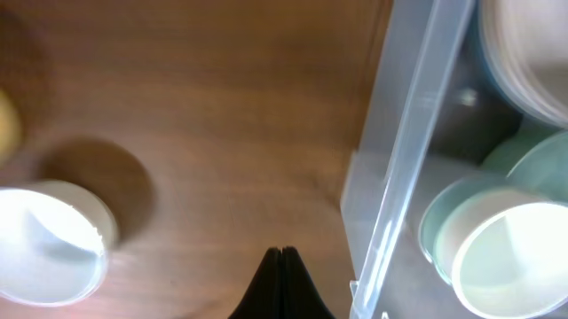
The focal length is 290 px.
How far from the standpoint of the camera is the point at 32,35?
0.237 meters

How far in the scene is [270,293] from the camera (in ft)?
0.210

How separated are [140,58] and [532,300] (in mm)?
325

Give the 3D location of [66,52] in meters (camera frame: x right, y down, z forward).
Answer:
(-0.186, -0.091, 0.242)

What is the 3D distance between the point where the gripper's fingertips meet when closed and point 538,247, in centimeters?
15.4

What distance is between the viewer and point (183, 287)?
0.320m

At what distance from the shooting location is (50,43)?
0.785 feet

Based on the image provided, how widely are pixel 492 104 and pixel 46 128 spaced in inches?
16.09

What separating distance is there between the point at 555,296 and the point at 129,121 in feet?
1.082

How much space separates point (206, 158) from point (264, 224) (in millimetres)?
90

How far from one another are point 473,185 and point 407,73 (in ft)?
0.374

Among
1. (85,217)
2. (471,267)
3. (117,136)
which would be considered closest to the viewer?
(471,267)

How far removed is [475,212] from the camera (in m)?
0.165

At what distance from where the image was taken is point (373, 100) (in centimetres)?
25.9

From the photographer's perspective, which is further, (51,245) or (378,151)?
(51,245)

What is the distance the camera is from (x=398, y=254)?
31.3cm

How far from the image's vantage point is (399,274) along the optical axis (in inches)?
12.61

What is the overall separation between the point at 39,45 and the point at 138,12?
0.294 feet

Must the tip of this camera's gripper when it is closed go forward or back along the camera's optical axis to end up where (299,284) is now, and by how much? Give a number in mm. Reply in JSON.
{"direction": "back", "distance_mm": 28}

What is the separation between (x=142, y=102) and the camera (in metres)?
0.256

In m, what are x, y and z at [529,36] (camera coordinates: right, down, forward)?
(0.190, -0.096, 0.222)

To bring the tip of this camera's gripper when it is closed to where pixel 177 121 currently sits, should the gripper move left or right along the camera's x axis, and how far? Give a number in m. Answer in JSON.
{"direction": "left", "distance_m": 0.097}

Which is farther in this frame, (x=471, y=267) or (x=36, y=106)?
(x=36, y=106)

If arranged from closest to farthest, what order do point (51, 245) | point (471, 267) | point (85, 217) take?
1. point (471, 267)
2. point (85, 217)
3. point (51, 245)

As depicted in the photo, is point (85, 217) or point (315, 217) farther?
point (315, 217)

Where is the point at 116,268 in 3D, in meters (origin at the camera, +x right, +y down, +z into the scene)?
(-0.183, 0.117, 0.311)

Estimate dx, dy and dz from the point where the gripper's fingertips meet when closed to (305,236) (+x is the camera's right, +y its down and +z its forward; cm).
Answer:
(2.3, 4.6, 20.7)
